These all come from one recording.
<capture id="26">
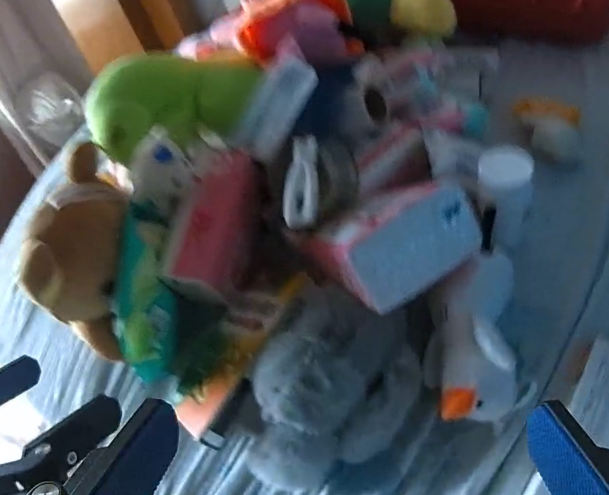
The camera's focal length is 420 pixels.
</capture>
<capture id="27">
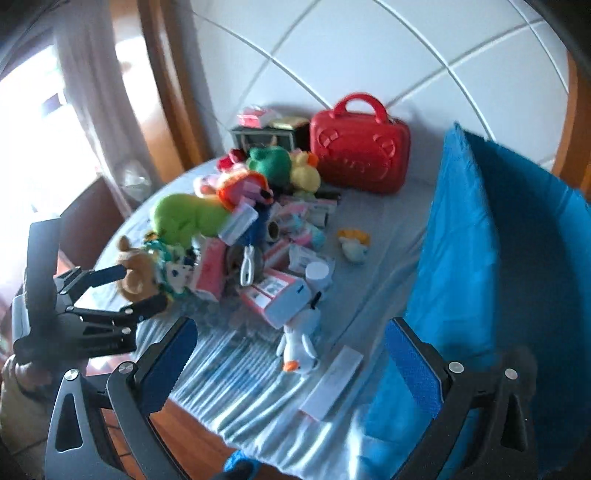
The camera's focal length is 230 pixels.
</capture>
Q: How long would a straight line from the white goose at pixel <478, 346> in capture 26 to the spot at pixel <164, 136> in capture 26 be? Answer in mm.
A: around 276 millimetres
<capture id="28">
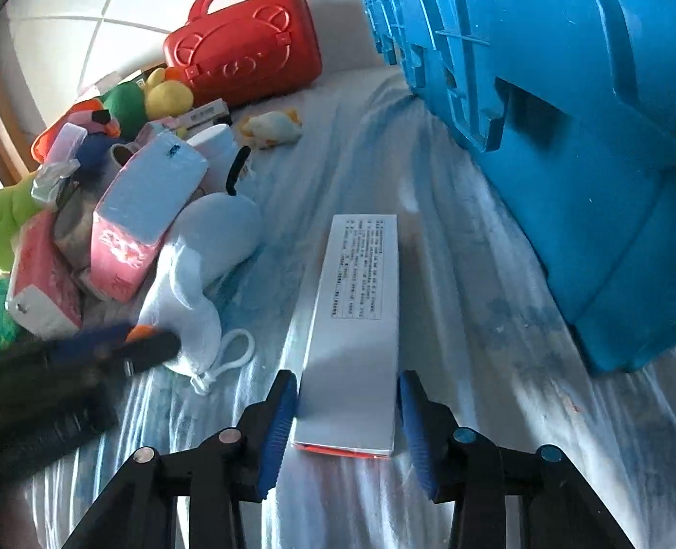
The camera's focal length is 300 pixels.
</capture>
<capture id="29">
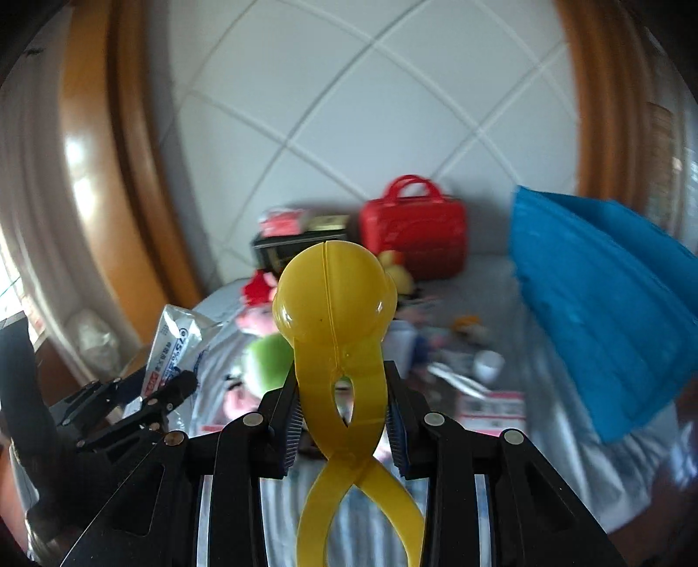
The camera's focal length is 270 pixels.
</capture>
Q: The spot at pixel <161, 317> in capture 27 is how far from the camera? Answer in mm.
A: around 437 millimetres
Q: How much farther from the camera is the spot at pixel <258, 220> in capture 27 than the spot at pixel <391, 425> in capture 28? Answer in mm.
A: 341 millimetres
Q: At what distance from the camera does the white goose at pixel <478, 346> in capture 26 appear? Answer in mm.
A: around 241 millimetres
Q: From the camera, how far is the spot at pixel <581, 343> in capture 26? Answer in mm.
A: around 253 millimetres
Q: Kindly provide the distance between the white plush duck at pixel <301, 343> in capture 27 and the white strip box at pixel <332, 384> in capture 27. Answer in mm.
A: around 90 millimetres
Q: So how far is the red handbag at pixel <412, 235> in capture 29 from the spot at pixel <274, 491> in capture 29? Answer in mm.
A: around 631 millimetres
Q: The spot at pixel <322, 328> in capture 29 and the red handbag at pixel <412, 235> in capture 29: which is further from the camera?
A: the red handbag at pixel <412, 235> in capture 29
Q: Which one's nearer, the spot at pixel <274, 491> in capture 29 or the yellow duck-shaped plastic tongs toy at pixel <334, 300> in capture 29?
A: the yellow duck-shaped plastic tongs toy at pixel <334, 300> in capture 29
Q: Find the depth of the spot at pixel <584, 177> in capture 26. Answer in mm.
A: around 336 millimetres
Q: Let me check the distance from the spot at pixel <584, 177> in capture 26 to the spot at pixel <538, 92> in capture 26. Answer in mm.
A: around 141 millimetres
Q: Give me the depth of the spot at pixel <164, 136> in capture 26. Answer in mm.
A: around 316 millimetres
